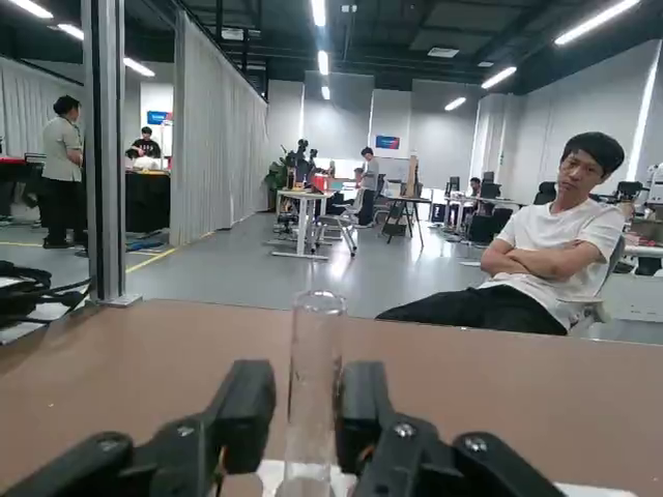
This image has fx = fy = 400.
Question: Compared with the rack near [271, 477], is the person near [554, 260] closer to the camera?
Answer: no

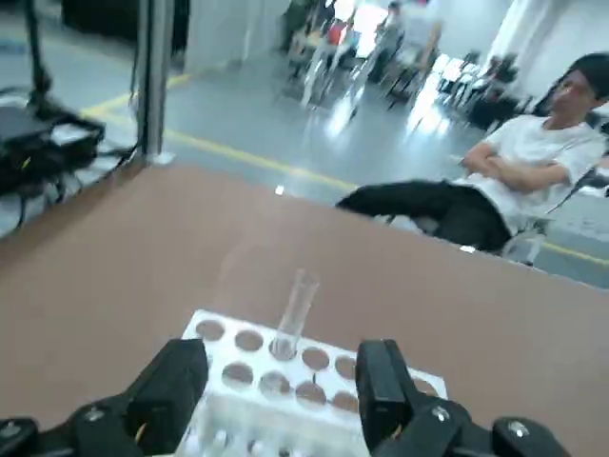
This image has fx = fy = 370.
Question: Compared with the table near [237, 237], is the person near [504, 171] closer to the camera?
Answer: no

